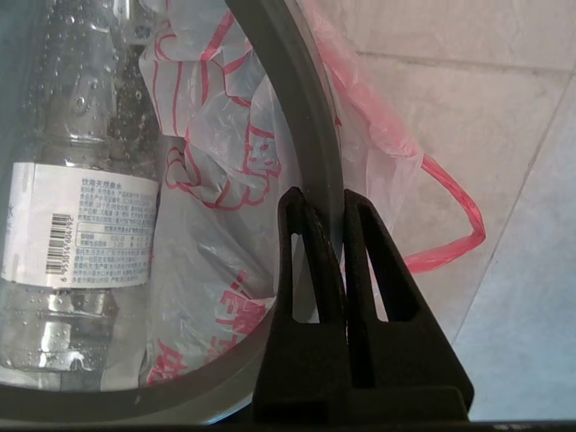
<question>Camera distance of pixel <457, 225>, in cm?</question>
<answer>44.6</answer>
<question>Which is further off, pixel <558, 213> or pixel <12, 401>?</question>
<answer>pixel <558, 213></answer>
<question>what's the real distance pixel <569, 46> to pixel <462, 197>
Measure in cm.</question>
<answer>17.0</answer>
